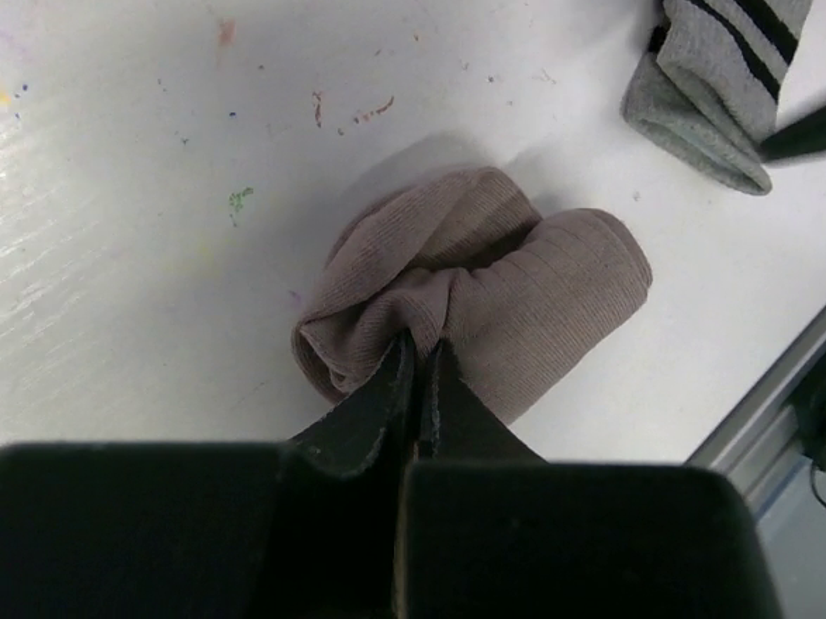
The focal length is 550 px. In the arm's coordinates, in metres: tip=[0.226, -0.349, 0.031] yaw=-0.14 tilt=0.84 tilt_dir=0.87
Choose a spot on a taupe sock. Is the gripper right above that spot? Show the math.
Taupe sock: at (455, 259)
Going straight down, the gripper lands at: (391, 329)
Gap right in the image ≈ 0.017 m
Gap up in the image ≈ 0.022 m
Image right, in the arm's axes = (cos(yaw), sin(yaw)) = (cos(-0.14), sin(-0.14)) = (0.990, -0.140)
Image up, in the arm's axes = (-sin(yaw), cos(yaw)) = (0.140, 0.990)
Move = gap right × image right + gap up × image up = 0.017 × (0.990, -0.140) + 0.022 × (0.140, 0.990) = (0.020, 0.019) m
Target = tip + move = (0.226, -0.349) + (0.020, 0.019) = (0.246, -0.330) m
Length of the move = √(0.020² + 0.019²) = 0.028 m
Lined up (within 0.02 m)? 0.028 ≥ 0.02, so no
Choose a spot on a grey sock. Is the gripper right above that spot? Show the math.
Grey sock: at (701, 97)
Going straight down, the gripper lands at: (391, 329)
Gap right in the image ≈ 0.111 m
Gap up in the image ≈ 0.075 m
Image right, in the arm's axes = (cos(yaw), sin(yaw)) = (cos(-0.14), sin(-0.14)) = (0.990, -0.140)
Image up, in the arm's axes = (-sin(yaw), cos(yaw)) = (0.140, 0.990)
Move = gap right × image right + gap up × image up = 0.111 × (0.990, -0.140) + 0.075 × (0.140, 0.990) = (0.120, 0.059) m
Target = tip + move = (0.226, -0.349) + (0.120, 0.059) = (0.346, -0.290) m
Length of the move = √(0.120² + 0.059²) = 0.134 m
Lined up (within 0.02 m)? 0.134 ≥ 0.02, so no
